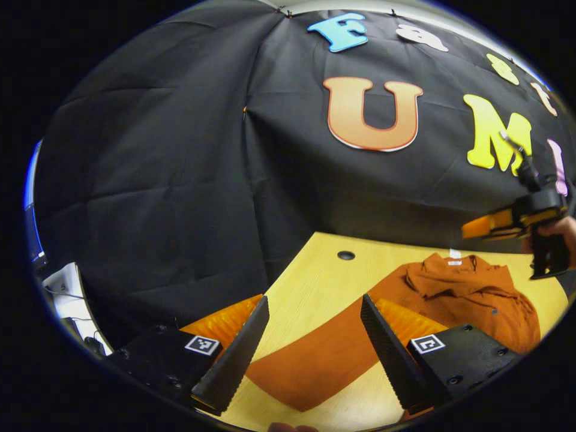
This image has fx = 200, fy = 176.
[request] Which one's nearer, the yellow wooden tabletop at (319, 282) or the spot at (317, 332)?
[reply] spot at (317, 332)
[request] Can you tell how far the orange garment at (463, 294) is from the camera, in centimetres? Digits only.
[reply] 25.3
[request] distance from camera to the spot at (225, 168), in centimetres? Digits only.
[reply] 55.3
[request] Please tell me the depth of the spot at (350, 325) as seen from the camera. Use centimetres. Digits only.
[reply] 25.7
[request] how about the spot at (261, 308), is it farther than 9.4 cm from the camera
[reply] Yes
